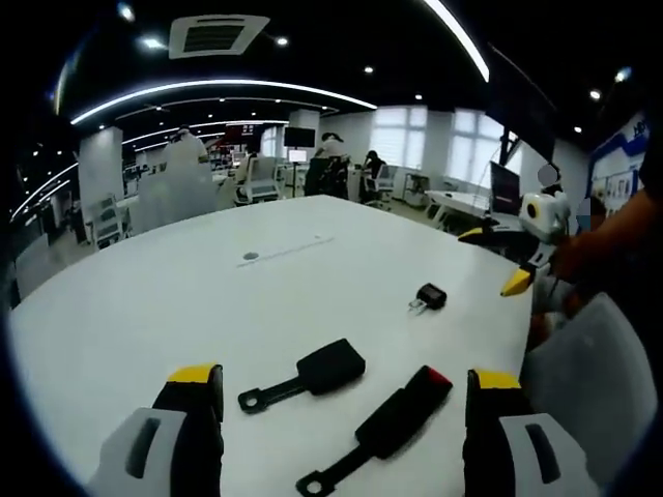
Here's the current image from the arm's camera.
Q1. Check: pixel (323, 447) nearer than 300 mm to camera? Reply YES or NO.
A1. YES

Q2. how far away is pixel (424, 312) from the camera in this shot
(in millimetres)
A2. 367 mm

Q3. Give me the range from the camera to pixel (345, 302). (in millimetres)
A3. 382 mm

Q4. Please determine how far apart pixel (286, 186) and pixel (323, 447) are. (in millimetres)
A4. 4503 mm

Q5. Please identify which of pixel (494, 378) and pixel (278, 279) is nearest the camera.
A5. Pixel (494, 378)

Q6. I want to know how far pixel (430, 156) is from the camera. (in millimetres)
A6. 3891 mm

